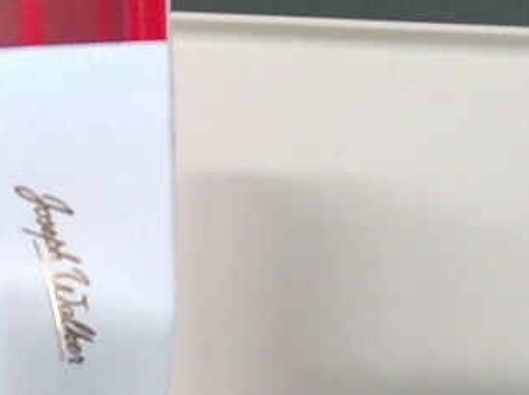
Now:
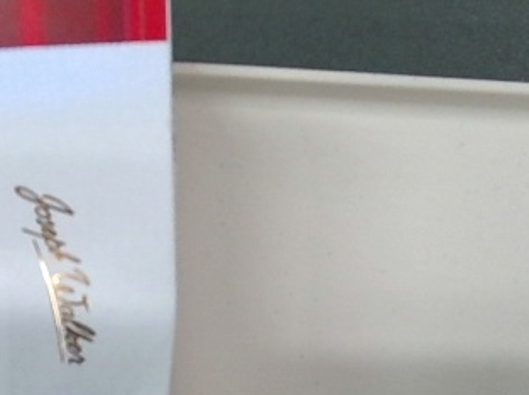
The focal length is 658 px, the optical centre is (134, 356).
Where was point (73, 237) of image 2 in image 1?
moved
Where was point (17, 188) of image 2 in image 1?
moved
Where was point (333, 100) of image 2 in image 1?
[307, 41]
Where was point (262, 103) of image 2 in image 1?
[262, 44]
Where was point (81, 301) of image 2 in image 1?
moved
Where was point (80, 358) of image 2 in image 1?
moved
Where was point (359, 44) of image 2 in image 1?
[324, 5]
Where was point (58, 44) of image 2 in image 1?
moved
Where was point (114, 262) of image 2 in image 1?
moved
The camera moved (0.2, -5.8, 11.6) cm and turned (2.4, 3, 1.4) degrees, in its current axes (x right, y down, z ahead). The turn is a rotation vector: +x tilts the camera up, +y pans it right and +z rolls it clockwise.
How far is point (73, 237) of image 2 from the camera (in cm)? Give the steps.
Match in image 1: it moved, so can't triangulate
Depth by eye: about 9.1 cm
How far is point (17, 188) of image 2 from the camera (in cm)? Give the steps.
Match in image 1: it moved, so can't triangulate
Depth by eye: about 8.8 cm
